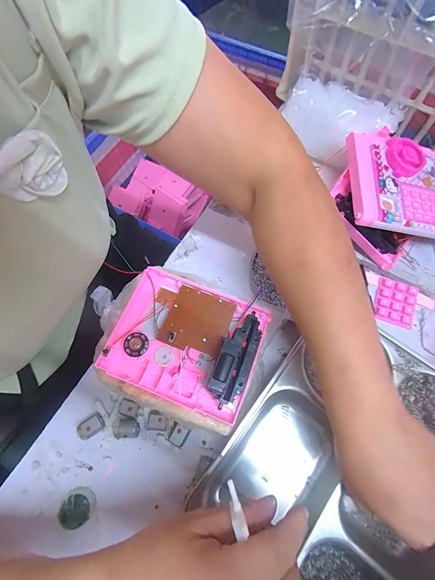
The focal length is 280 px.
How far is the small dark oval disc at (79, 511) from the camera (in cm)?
28.5
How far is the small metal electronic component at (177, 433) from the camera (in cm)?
30.8
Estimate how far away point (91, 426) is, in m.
0.304
